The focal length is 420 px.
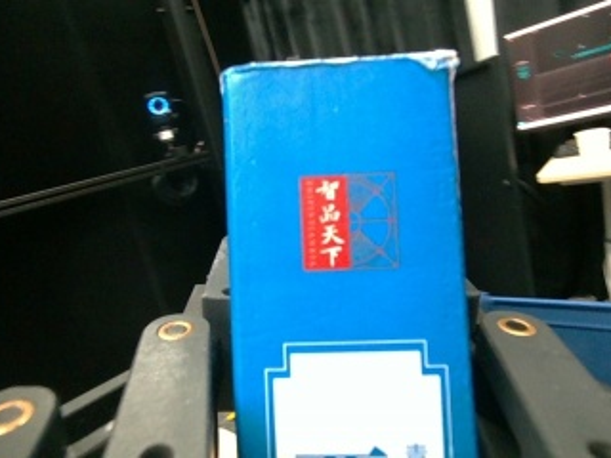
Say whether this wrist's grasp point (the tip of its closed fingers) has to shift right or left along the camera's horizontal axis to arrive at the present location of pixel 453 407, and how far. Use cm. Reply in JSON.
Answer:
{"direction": "right", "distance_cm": 1.9}

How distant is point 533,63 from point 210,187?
1.27 meters

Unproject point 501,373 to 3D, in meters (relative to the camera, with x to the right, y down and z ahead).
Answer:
(0.030, 0.022, 0.066)

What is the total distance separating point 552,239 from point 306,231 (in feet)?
6.23

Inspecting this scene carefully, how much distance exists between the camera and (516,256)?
1.51 metres

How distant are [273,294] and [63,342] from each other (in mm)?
1335

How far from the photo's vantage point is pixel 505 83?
1.46 metres

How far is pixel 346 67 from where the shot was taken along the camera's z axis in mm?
66

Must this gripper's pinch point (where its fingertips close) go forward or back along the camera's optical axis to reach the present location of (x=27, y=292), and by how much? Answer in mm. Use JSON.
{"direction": "forward", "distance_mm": 974}

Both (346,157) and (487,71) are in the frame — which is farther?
(487,71)

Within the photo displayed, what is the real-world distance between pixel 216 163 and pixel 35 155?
56.8cm

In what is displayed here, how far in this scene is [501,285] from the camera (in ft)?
5.16

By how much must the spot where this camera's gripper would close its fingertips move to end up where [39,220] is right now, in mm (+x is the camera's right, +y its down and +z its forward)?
(-743, -30, 1001)

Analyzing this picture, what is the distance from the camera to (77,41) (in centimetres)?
119.9

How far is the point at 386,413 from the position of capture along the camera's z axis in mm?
66

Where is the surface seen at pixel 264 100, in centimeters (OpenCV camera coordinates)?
(-0.7, -2.1, 6.6)

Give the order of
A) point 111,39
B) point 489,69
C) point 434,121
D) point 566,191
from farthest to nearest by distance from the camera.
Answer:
point 566,191 > point 489,69 > point 111,39 > point 434,121

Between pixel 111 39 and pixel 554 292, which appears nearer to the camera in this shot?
pixel 111 39

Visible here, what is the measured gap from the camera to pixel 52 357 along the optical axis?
113.7 cm

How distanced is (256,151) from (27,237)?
49.83 inches

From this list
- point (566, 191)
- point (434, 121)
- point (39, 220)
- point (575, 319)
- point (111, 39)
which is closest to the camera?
point (434, 121)

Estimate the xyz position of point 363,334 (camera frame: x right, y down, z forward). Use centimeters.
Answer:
(0.9, 1.7, 6.6)

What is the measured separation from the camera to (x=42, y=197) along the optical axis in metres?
1.06

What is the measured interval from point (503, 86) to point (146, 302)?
4.667 ft

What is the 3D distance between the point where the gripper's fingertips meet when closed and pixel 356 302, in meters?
0.05

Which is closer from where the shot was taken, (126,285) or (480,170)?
(126,285)

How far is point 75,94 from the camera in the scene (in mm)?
1197
